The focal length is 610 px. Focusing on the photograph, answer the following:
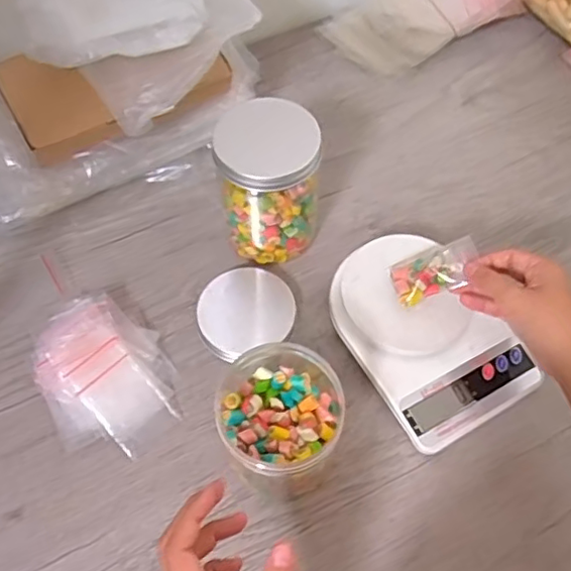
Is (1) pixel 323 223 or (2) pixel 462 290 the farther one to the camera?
(1) pixel 323 223

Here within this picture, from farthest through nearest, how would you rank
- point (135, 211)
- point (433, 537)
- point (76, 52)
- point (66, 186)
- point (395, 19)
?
point (395, 19), point (135, 211), point (66, 186), point (76, 52), point (433, 537)

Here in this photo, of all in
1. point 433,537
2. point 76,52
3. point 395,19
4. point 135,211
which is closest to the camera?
point 433,537

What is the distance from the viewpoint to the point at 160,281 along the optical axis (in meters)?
0.587

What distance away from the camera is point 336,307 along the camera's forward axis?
0.534 metres

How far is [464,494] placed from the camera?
0.478 metres

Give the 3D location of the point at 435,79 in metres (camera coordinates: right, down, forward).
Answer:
(0.181, -0.249, 0.736)

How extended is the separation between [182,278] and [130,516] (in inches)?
8.62

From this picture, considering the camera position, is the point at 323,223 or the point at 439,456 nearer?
the point at 439,456

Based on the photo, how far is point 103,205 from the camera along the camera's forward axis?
63.1 cm

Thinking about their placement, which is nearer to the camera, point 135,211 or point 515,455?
point 515,455

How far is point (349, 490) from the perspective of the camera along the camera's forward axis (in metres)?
0.483

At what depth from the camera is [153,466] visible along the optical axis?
1.606 feet

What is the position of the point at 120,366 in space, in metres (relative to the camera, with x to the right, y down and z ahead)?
(-0.137, 0.067, 0.505)

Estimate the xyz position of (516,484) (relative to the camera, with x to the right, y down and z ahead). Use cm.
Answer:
(18.2, 15.7, 48.1)

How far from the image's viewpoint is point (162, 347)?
542 mm

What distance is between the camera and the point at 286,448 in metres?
0.426

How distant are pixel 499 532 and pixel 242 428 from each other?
0.212 meters

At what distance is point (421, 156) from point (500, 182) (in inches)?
3.46

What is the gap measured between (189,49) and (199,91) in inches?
2.00

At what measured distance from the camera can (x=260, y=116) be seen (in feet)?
1.663

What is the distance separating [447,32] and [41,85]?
0.458 metres

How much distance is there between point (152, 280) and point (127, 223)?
0.251 ft
